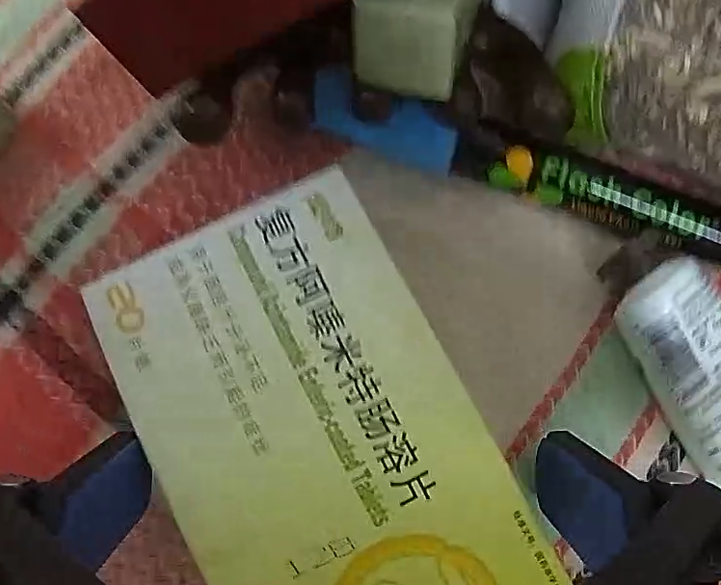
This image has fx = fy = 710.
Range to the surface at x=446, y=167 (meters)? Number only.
0.175
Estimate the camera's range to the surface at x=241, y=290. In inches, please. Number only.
5.4
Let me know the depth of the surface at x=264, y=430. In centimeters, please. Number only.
12.8
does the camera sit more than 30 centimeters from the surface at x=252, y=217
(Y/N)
N
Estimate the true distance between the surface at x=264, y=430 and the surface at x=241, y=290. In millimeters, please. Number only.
28
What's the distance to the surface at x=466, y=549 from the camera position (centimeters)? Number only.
12.2
